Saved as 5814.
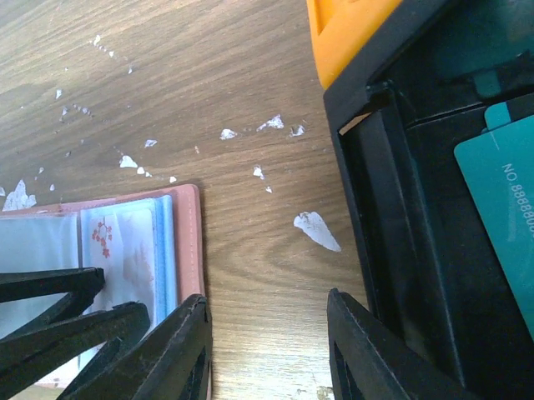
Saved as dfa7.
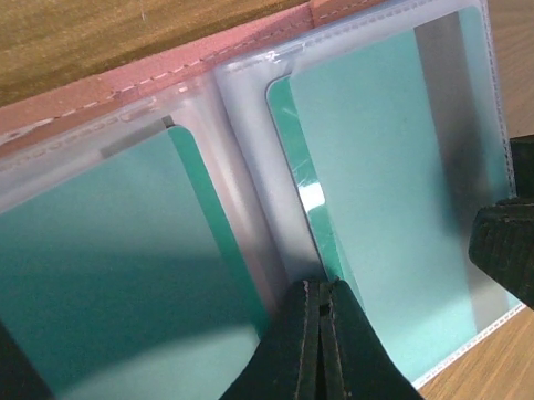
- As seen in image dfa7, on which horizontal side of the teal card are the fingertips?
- right
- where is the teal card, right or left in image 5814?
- right
